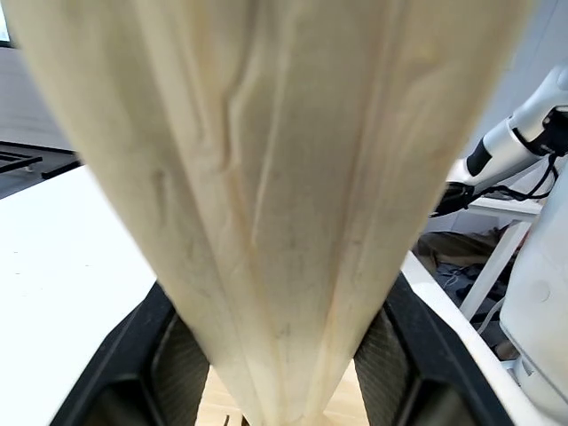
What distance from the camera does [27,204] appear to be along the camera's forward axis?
0.427 meters

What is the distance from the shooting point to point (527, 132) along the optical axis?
1.114 ft

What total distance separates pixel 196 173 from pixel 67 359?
0.847 feet

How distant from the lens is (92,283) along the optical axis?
30.4cm

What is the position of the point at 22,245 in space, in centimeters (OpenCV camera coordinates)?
(-33.1, 1.6, 33.9)

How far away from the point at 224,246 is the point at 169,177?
22 millimetres

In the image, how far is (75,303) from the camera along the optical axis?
0.907 ft

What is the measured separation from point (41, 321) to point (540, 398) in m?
0.468

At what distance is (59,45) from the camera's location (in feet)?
0.184

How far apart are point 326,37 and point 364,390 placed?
0.284 feet

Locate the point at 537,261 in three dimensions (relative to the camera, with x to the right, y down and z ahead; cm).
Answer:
(23.6, 2.7, 25.0)

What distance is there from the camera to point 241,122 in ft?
0.207

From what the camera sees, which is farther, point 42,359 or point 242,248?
point 42,359

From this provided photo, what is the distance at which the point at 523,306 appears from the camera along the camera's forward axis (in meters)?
0.259

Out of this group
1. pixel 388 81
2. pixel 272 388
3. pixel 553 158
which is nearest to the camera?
pixel 388 81

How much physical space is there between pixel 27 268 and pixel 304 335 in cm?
38.7

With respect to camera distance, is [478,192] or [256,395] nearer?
[256,395]

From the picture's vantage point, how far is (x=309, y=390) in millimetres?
83

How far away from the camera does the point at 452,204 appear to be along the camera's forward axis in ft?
1.398

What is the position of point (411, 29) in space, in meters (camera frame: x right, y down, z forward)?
(0.021, -0.034, 0.045)

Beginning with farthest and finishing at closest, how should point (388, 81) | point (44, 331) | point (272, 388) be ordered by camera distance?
1. point (44, 331)
2. point (272, 388)
3. point (388, 81)

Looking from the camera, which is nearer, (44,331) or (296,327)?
(296,327)
